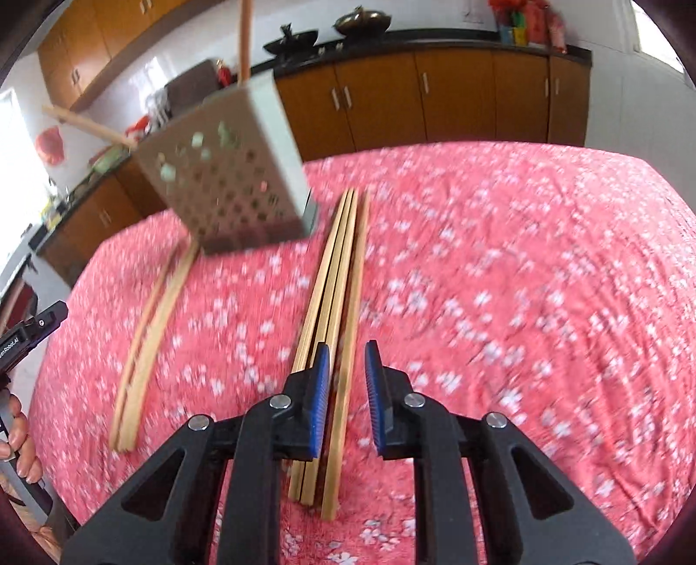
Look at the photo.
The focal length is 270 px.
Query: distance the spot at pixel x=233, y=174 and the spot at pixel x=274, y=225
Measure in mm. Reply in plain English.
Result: Roughly 60 mm.
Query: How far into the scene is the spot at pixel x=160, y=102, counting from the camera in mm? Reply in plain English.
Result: 1220 mm.
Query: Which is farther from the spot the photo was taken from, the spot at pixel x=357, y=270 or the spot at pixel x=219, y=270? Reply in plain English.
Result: It would be the spot at pixel x=219, y=270.
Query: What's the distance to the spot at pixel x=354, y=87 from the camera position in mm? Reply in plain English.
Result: Close to 1002 mm.
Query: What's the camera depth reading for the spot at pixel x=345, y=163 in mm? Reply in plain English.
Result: Somewhere near 315 mm.
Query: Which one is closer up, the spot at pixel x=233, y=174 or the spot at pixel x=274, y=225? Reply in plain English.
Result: The nearer one is the spot at pixel x=233, y=174.
